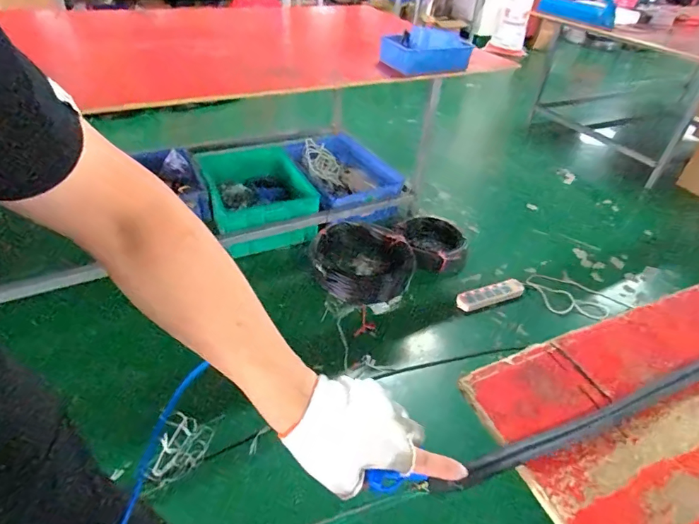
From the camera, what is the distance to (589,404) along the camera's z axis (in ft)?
1.60

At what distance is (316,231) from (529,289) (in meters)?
0.91

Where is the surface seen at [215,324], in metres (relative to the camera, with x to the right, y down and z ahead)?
(-0.120, 0.056, 0.386)

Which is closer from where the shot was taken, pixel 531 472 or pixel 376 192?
pixel 531 472

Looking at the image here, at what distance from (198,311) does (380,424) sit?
7.86 inches

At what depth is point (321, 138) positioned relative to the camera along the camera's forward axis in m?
2.41

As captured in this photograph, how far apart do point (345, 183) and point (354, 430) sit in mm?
1861

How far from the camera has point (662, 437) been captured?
0.45m

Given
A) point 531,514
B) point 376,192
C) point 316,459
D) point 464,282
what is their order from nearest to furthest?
point 316,459 → point 531,514 → point 464,282 → point 376,192

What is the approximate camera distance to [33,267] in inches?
18.75

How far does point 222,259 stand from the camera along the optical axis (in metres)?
0.40

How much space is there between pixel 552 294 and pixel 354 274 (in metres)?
0.79

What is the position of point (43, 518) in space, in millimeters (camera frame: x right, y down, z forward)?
(-345, 290, 491)

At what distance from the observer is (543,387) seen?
0.51m

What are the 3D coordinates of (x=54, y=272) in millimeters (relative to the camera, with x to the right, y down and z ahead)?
(-333, 12, 491)

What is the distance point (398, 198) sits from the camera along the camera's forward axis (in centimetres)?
200.4

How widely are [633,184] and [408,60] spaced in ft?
5.72

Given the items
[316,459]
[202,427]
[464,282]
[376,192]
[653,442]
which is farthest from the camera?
[376,192]

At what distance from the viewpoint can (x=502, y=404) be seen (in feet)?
1.67

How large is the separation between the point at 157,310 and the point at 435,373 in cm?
118.9

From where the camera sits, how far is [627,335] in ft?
1.85

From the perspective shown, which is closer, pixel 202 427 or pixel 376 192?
pixel 202 427

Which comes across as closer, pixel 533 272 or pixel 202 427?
pixel 202 427
